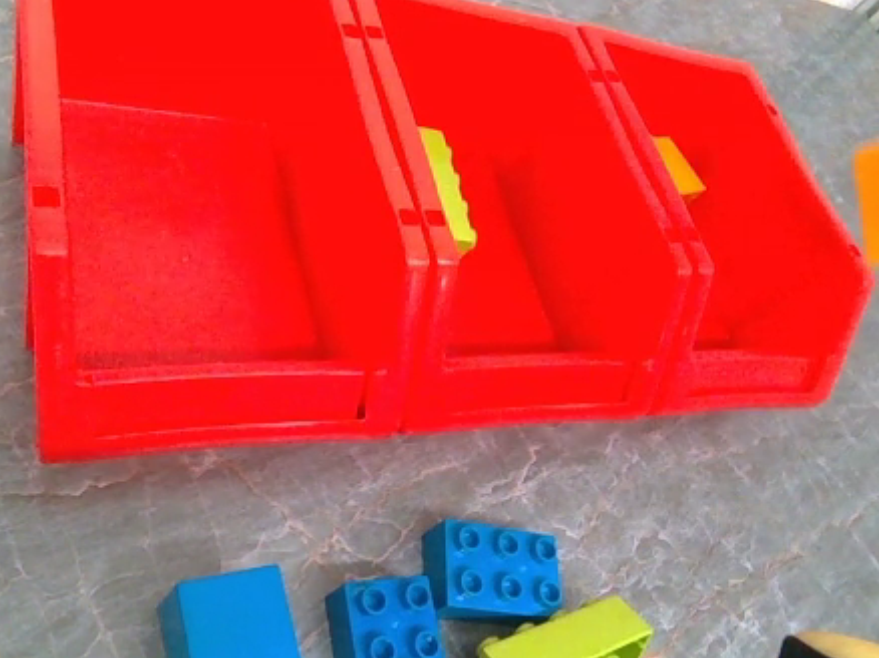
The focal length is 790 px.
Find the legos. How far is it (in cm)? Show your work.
Pixel: (492, 566)
Opposite edges: (425, 568), (559, 572)
Apparent span = sqrt((559 - 425)**2 + (572 - 568)**2) = 134 px
Real span ~ 5.2 cm
Depth = focal length * real span / apparent span = 790 * 5.2 / 134 = 30.7 cm
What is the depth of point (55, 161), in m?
0.21
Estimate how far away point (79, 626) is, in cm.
24.0
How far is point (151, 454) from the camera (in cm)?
27.4
